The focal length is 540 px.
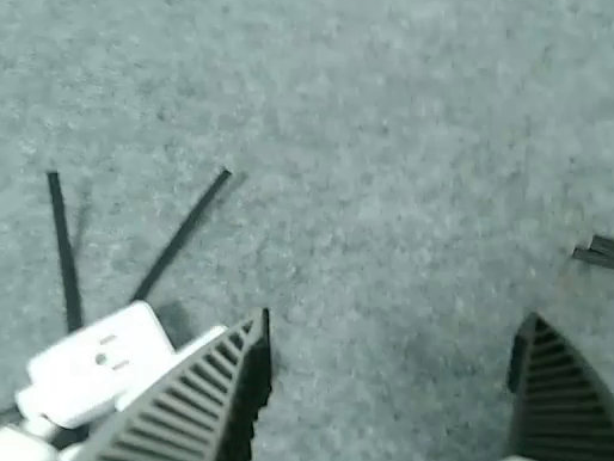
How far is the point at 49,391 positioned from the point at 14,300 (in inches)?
2.68

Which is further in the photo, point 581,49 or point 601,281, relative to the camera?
point 581,49

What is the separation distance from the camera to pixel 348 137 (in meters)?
0.277

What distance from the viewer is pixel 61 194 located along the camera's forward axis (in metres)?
0.260

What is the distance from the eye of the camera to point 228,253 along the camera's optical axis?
0.835 ft

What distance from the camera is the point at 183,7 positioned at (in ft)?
1.080

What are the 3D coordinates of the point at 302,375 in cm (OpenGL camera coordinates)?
(-0.2, -6.1, -22.6)

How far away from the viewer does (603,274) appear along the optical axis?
0.767ft

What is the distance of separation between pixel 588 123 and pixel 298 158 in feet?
0.483

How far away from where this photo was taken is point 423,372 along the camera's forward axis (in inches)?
8.75

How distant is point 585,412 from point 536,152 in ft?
0.654

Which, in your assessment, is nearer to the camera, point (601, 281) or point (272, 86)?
point (601, 281)

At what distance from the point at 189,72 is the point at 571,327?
23.5 cm

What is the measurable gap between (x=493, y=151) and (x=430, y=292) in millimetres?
82

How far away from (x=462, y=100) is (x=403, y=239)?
0.087 meters

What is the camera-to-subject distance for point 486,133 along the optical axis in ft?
0.889

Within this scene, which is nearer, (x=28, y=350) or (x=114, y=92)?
(x=28, y=350)

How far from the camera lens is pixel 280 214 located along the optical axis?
0.261 m

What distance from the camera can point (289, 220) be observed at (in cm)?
25.9

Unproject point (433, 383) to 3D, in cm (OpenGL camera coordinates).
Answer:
(5.2, -6.3, -22.0)

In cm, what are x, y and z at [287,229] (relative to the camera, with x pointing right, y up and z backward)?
(-0.9, 0.0, -25.7)
